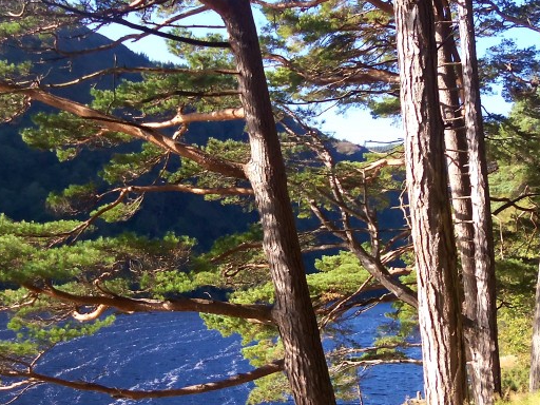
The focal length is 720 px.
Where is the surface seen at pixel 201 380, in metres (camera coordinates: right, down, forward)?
(-2.13, 5.51, 22.40)

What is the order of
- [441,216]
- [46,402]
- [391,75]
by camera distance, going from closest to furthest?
[441,216], [391,75], [46,402]

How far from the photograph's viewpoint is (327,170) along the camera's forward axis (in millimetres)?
10250

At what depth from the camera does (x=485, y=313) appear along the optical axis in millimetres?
7516

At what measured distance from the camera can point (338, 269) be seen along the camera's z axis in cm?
1163

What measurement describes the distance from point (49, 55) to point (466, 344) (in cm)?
534

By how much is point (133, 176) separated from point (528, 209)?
5.85m

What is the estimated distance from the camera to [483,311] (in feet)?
24.7

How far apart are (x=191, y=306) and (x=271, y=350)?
5224 mm

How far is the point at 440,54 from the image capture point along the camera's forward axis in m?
8.31

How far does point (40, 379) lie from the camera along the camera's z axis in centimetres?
767

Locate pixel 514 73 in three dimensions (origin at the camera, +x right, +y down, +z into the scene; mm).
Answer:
(3658, -1951, 11212)

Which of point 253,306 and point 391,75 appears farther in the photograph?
point 391,75

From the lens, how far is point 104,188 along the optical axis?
8938 millimetres

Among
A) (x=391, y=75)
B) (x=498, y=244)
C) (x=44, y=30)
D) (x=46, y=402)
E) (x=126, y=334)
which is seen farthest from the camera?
(x=126, y=334)

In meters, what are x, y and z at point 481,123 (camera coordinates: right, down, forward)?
(2.11, -0.79, 7.47)

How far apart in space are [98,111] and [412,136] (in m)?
3.46

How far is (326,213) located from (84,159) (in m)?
42.9

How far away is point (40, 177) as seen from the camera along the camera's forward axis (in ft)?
175

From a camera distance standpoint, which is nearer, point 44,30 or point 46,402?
point 44,30

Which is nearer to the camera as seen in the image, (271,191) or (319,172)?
(271,191)

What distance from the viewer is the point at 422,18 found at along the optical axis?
19.7 feet

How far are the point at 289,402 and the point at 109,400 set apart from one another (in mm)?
5576
